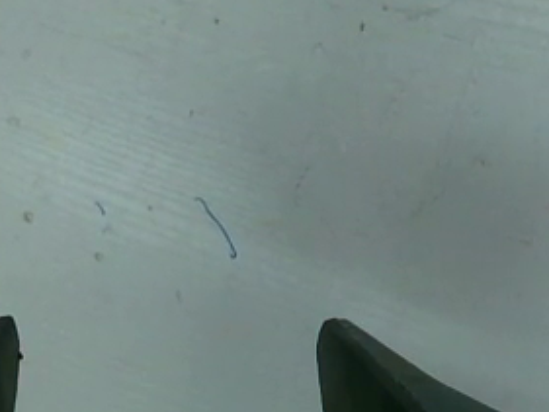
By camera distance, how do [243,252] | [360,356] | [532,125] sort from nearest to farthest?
1. [360,356]
2. [532,125]
3. [243,252]

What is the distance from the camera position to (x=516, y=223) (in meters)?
0.234

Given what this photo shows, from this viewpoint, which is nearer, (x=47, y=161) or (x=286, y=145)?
(x=286, y=145)

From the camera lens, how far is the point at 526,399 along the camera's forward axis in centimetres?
24.1

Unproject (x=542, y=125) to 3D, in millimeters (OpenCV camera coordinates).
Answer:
(75, -22, 229)

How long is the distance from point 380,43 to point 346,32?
0.035 feet

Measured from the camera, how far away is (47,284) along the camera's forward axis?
11.01 inches

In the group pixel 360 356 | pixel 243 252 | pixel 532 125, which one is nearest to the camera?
pixel 360 356

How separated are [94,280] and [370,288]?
0.099 meters

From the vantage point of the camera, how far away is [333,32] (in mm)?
239

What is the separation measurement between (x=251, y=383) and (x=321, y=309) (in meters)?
0.037

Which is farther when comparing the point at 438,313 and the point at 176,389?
the point at 176,389

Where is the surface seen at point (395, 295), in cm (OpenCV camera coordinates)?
(3.7, 2.8, 24.7)

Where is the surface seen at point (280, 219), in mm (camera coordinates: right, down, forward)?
(1, 5, 253)

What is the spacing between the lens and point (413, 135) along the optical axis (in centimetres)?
23.8

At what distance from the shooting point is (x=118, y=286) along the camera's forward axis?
272mm

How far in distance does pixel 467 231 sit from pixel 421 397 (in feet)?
0.461

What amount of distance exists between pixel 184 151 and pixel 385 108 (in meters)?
0.067

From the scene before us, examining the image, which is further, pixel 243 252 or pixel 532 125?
pixel 243 252

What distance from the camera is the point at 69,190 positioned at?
0.272m

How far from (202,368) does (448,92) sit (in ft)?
0.401

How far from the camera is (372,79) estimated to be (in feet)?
0.783

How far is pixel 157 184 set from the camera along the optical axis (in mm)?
262
